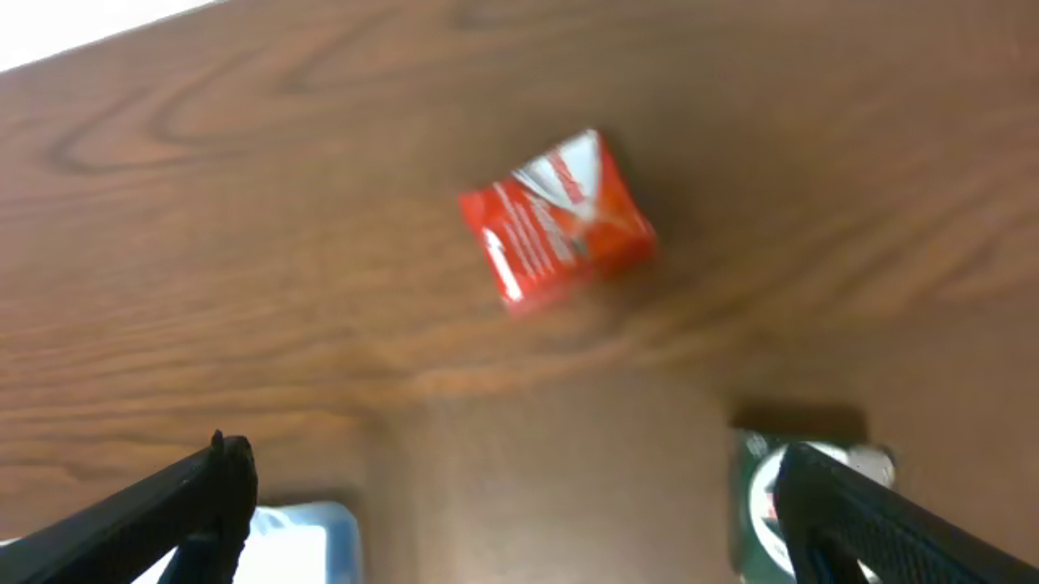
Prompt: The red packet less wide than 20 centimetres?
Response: Yep.

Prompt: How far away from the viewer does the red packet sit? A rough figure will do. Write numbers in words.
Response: Twenty-seven centimetres.

